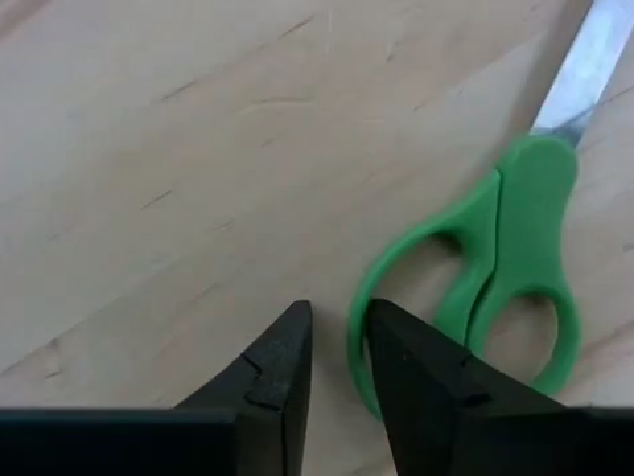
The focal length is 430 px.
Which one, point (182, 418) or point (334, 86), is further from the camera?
point (334, 86)

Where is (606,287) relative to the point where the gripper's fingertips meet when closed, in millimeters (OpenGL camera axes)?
(68, 8, -2)

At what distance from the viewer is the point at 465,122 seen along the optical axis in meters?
0.104

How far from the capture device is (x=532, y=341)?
0.370 feet

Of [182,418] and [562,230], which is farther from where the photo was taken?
[562,230]

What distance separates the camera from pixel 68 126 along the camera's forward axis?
10.1 centimetres

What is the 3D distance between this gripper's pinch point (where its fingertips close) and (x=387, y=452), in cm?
4.2

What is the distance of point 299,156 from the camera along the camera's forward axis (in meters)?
0.104

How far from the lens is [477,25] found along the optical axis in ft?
0.329

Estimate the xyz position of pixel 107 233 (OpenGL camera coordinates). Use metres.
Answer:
(-0.053, 0.001, -0.105)

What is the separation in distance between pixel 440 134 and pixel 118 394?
0.107m

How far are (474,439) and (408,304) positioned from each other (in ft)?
0.183

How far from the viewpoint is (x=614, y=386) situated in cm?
11.6

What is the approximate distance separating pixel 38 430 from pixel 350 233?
0.081 m

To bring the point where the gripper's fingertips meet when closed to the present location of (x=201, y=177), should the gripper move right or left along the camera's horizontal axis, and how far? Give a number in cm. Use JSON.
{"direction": "left", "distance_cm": 3.5}

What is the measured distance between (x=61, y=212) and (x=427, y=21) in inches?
3.92

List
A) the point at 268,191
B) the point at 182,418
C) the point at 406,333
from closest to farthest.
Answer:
the point at 182,418, the point at 406,333, the point at 268,191

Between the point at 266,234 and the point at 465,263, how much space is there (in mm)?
50

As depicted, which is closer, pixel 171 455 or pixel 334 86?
pixel 171 455

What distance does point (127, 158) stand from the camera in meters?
0.103

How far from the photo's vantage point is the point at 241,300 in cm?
10.9

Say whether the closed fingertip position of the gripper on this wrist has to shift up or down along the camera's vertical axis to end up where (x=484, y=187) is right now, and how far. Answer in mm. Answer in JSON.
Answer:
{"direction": "up", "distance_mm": 32}

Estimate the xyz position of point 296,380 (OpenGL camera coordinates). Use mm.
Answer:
(-3, -24, -71)

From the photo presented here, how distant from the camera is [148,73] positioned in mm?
100

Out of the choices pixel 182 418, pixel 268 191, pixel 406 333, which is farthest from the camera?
pixel 268 191

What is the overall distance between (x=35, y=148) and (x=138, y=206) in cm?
2.8

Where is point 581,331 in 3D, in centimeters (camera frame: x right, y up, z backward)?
(6.9, -2.4, -11.3)
